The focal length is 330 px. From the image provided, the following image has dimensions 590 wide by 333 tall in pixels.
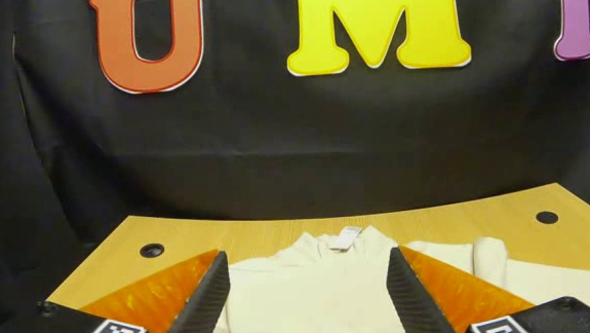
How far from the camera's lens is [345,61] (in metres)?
0.553

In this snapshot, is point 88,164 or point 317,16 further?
point 88,164

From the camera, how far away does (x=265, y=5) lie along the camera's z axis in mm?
537

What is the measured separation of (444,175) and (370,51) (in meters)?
0.323

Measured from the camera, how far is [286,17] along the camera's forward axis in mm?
540

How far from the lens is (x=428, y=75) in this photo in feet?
1.780

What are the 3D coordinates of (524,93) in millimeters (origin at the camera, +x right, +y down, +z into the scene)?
(465, -151, 531)

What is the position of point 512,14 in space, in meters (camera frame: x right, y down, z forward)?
(0.419, -0.313, 0.463)

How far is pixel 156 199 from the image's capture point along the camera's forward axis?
2.469 feet

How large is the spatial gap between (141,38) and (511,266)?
0.849 metres

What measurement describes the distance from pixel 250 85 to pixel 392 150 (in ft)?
1.006

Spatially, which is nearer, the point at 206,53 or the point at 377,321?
the point at 377,321

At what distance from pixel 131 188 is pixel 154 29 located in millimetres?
437

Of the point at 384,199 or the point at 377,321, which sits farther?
the point at 384,199

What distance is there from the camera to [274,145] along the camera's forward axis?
0.637 metres

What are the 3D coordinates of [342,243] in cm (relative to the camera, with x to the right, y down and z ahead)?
(8.6, 16.4, 59.5)

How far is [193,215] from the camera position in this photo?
0.751 meters

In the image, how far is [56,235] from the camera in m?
0.746

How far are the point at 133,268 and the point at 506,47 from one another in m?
0.871

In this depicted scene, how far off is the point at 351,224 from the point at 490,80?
43.0 cm

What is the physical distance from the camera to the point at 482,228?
556 mm
